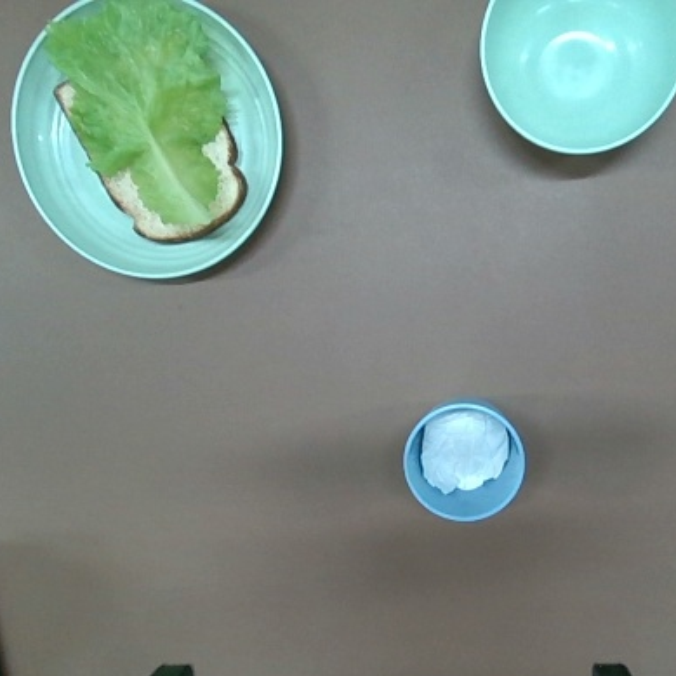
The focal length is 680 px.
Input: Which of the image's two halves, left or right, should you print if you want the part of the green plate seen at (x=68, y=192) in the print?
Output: left
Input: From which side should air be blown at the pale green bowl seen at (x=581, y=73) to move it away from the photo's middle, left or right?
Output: left
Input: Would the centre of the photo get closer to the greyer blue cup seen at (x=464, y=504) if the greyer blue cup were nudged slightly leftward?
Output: yes
